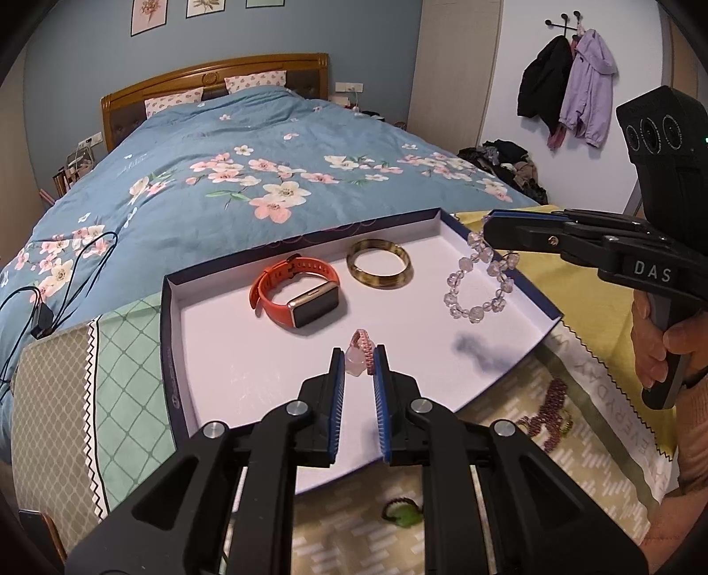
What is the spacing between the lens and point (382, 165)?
74.6 cm

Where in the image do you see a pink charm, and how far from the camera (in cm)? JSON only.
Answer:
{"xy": [361, 358], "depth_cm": 13.0}

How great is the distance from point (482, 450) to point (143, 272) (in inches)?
16.83

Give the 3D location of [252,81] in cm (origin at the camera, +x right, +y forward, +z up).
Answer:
(-70.9, 135.8, 137.5)

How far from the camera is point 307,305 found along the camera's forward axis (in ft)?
0.632

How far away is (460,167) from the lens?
2.660 ft

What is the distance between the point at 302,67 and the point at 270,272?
213.5 centimetres

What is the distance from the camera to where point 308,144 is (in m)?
0.869

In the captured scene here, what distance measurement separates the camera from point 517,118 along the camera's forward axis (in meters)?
1.328

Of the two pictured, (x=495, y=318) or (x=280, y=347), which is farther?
(x=495, y=318)

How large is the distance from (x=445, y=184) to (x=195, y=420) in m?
0.716

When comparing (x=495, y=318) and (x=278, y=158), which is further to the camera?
(x=278, y=158)

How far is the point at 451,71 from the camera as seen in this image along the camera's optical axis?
1597mm

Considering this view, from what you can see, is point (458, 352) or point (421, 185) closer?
point (458, 352)

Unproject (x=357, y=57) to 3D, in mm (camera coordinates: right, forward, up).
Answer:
(7, 1700, 1913)

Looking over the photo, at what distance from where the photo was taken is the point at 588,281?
283 millimetres

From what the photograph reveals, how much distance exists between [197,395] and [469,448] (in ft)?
0.555

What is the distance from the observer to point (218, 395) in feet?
0.509

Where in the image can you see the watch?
(296, 294)
